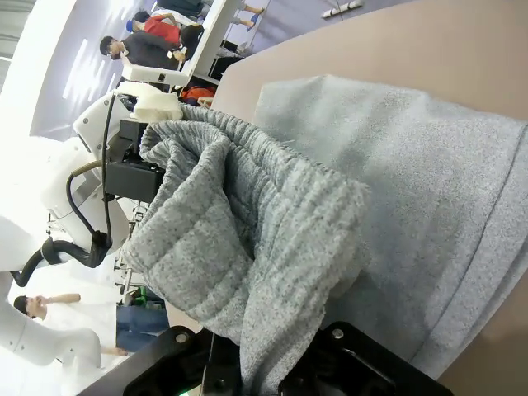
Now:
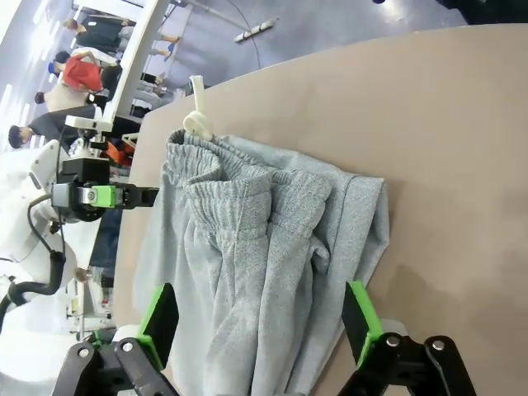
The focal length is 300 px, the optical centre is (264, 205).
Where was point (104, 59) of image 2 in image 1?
[185, 23]
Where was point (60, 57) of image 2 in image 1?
[140, 16]
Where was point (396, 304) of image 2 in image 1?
out of view
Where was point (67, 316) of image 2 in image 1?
[114, 268]
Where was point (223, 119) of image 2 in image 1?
[324, 63]
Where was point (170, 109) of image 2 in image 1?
[256, 59]
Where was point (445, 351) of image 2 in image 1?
on the gripper
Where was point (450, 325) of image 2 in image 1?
out of view
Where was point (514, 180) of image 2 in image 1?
out of view
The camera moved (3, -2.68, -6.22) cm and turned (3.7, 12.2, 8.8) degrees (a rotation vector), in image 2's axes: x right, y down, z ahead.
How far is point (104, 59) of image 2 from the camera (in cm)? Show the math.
Same point in image 1: (185, 23)
Lens distortion: too large to triangulate
Depth: about 318.1 cm
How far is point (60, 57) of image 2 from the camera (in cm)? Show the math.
Same point in image 1: (140, 16)
Lens distortion: too large to triangulate
Depth: about 279.9 cm
